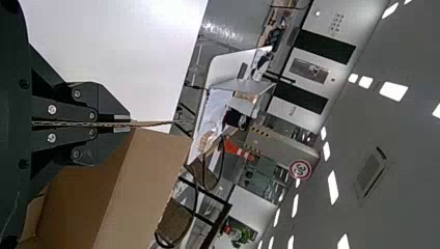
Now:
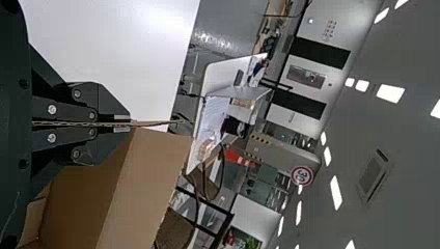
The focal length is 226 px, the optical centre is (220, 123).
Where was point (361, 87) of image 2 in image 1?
[364, 84]
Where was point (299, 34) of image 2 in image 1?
[305, 27]
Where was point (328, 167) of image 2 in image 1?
[327, 162]
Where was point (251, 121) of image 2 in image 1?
[253, 115]
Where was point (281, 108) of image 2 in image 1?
[283, 101]
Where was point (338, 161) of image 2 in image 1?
[337, 156]
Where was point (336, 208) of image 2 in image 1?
[332, 202]
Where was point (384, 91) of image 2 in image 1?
[387, 89]
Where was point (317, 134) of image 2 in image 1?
[317, 128]
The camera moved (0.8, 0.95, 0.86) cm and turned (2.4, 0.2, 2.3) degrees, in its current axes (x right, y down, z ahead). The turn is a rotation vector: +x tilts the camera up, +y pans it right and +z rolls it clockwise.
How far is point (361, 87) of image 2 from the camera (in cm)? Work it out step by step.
Same point in image 1: (364, 84)
Lens distortion: small
Corrected for the turn = (364, 84) rotated by (-2.4, -0.2, -2.3) degrees = (360, 88)
Disparity in x = 360 - 361 = -1 px, too small to triangulate
Depth by eye ≈ 644.5 cm
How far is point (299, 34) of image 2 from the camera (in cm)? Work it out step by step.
Same point in image 1: (305, 27)
Lens distortion: small
Corrected for the turn = (305, 27) rotated by (-2.4, -0.2, -2.3) degrees = (299, 35)
Disparity in y = 35 - 34 = 1 px, too small to triangulate
Depth by eye ≈ 948.2 cm
